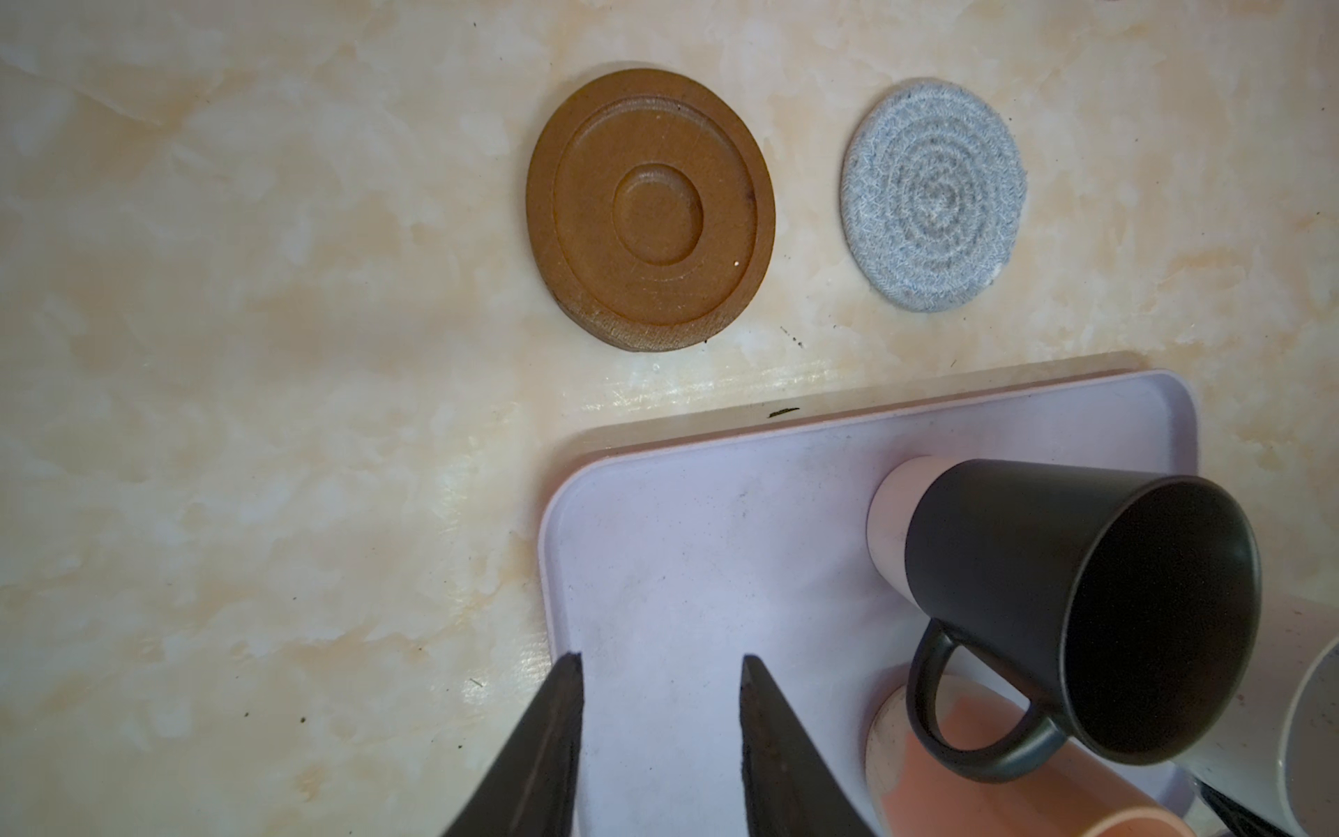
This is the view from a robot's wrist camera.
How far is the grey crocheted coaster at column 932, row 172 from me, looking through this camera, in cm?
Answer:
Close to 23.4cm.
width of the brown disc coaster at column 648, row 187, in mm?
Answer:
About 108mm.
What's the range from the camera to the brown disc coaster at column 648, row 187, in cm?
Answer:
Roughly 20.4cm from the viewpoint.
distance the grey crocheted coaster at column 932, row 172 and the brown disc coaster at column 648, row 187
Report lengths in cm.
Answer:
My estimate is 14.5cm.
